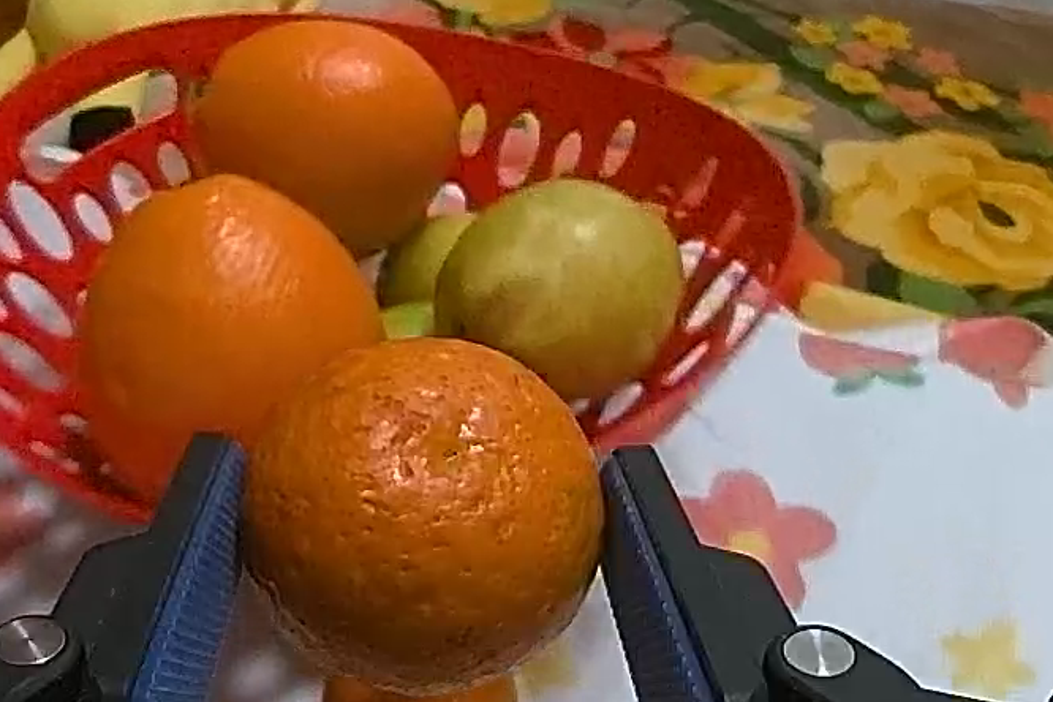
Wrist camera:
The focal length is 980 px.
<question>If a background remover erased everything farther away than the nearer of the mandarin located at <424, 511> and the big green fruit located at <565, 275>, would the mandarin located at <424, 511> survive?
Options: no | yes</question>
<answer>yes</answer>
<question>In the picture, if the big green fruit located at <565, 275> slid a little to the right, would the sideways gap between the big green fruit located at <565, 275> and the smaller green fruit located at <407, 261> widen?
Options: yes | no</question>
<answer>yes</answer>
<question>Would pushing the smaller green fruit located at <407, 261> toward the big green fruit located at <565, 275> send it rightward in this image?
Options: no | yes</question>
<answer>yes</answer>
<question>If the gripper always grabs whichever remaining object is closest to the camera, would it grab the smaller green fruit located at <407, 261> earlier than the mandarin located at <424, 511>?
Options: yes | no</question>
<answer>no</answer>
